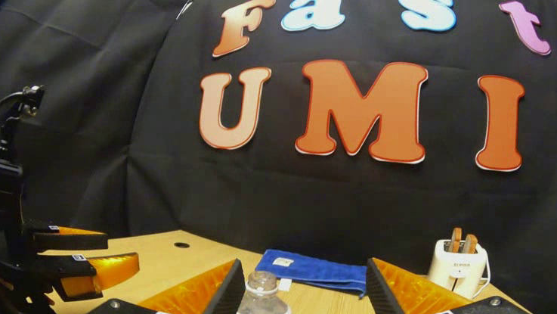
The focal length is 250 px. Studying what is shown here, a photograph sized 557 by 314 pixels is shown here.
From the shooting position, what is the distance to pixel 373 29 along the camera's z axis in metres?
0.560

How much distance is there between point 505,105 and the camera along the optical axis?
387mm

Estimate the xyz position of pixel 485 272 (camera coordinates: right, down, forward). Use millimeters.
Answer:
(543, 359, 388)

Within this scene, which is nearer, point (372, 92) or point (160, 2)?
point (372, 92)

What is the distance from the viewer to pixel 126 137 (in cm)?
84.8

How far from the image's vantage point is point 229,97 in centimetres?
75.5

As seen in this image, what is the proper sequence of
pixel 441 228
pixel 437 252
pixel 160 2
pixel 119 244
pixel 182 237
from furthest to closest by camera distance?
pixel 160 2 > pixel 182 237 > pixel 119 244 > pixel 441 228 > pixel 437 252

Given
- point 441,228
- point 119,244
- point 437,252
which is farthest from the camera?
point 119,244

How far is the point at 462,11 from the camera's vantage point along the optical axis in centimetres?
43.2

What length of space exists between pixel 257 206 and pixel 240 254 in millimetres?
182

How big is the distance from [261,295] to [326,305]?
328mm

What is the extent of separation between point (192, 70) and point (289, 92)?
1.492ft

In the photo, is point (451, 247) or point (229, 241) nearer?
point (451, 247)

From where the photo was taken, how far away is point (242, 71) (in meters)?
0.743

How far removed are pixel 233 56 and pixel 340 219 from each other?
69.3cm

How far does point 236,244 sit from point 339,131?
50.7 cm

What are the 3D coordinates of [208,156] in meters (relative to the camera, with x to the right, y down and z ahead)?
(-0.233, -0.003, 0.780)

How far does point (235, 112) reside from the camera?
2.423 feet

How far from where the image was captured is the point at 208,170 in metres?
0.779

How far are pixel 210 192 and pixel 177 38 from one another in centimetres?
82.9

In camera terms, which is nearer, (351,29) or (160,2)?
(351,29)

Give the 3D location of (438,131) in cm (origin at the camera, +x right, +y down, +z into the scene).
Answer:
(37.9, -7.1, 47.8)

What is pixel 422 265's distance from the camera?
492mm
